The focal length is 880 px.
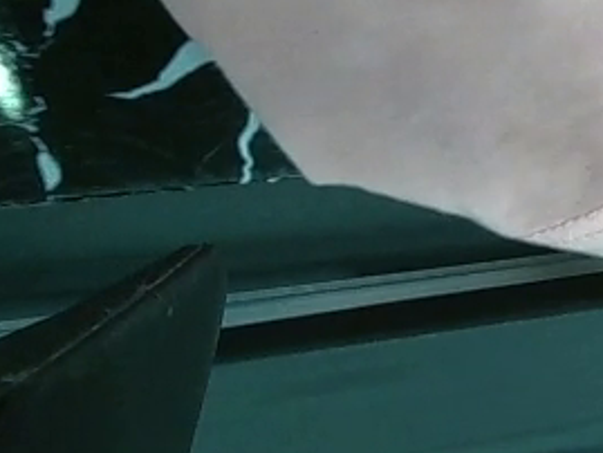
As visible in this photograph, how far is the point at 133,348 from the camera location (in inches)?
4.73

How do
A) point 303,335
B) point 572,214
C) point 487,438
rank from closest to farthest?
point 572,214 → point 303,335 → point 487,438

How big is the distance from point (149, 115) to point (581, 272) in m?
0.104

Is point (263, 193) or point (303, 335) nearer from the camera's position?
point (263, 193)

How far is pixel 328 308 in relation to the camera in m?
0.190

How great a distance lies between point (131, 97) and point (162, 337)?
0.146ft

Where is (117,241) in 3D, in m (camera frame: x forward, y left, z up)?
(0.172, 0.033, -0.002)

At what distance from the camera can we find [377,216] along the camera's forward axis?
0.585 feet

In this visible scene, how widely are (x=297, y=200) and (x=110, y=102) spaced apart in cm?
4.0

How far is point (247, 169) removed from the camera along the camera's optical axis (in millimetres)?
164

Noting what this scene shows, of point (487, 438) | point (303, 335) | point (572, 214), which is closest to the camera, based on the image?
point (572, 214)

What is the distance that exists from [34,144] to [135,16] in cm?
2.9

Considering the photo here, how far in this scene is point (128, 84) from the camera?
0.498 feet

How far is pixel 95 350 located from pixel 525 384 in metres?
0.129

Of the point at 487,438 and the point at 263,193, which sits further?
the point at 487,438

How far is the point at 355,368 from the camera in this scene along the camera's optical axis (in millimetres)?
197

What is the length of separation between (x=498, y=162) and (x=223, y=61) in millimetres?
56

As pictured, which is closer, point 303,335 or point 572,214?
point 572,214

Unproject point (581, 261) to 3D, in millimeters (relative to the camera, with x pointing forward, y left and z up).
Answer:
(195, -64, -8)

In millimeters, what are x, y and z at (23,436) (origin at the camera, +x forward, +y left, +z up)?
(94, 27, -20)

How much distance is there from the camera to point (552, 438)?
22.1 cm

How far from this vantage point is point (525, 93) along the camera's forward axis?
0.161 m

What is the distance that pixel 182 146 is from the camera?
6.31 inches
